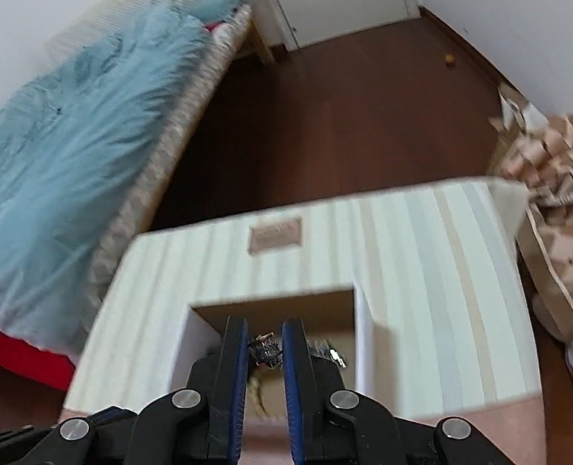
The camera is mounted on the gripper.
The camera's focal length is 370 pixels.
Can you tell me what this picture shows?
A robot gripper hovers over a white-sided open box holding a few small items, on a pale striped surface in a room with a dark brown floor and a bed with blue fabric on the left.
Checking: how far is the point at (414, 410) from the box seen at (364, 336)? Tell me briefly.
That's roughly 3.5 inches.
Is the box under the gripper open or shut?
Open at the top.
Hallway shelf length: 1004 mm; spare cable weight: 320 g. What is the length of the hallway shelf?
1004 mm
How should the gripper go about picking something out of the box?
Lower the fingers straight down through the open top, keeping clear of the box's sides.
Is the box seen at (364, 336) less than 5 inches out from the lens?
nope
